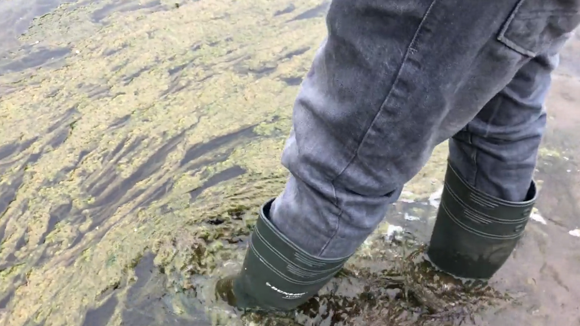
(1) i need the depth for the wet boot at (x=275, y=272)
Give it in millimeters. Roughly is fine.
Solution: approx. 1165 millimetres
(2) Please determine whether pixel (x=576, y=259) is closer to the camera than pixel (x=497, y=15).
Solution: no
(3) Answer this for the image: pixel (x=486, y=30) closer to the camera than pixel (x=431, y=177)?
Solution: yes
